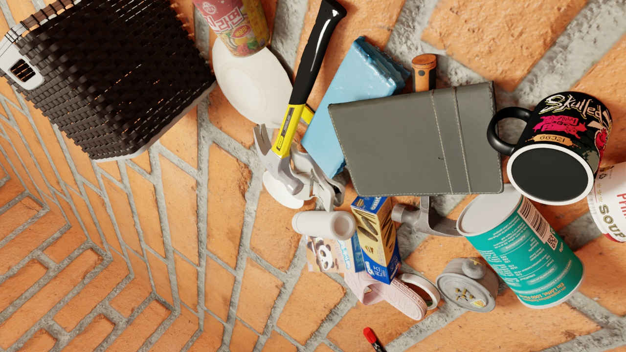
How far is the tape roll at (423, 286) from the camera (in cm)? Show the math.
Opposite edges: (403, 273), (435, 307)
True size across the view ≈ 9.7 cm
Size in pixels = sqrt((435 - 403)^2 + (307 - 273)^2) = 47 px
Focal length ≈ 450 px
Distance from the camera = focal length * true size / size in pixels = 450 * 9.7 / 47 = 92.9 cm
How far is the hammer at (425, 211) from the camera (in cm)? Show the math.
Opposite edges: (417, 55), (442, 236)
True size across the view ≈ 26.5 cm
Size in pixels = sqrt((442 - 417)^2 + (236 - 55)^2) = 183 px
Distance from the camera = focal length * true size / size in pixels = 450 * 26.5 / 183 = 65.2 cm
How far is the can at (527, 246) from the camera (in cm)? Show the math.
Opposite edges: (476, 196), (567, 299)
True size across the view ≈ 18.9 cm
Size in pixels = sqrt((567 - 476)^2 + (299 - 196)^2) = 137 px
Distance from the camera = focal length * true size / size in pixels = 450 * 18.9 / 137 = 62.1 cm
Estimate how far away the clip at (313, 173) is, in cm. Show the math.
Opposite edges: (289, 153), (343, 202)
True size across the view ≈ 13.3 cm
Size in pixels = sqrt((343 - 289)^2 + (202 - 153)^2) = 73 px
Distance from the camera = focal length * true size / size in pixels = 450 * 13.3 / 73 = 82.0 cm
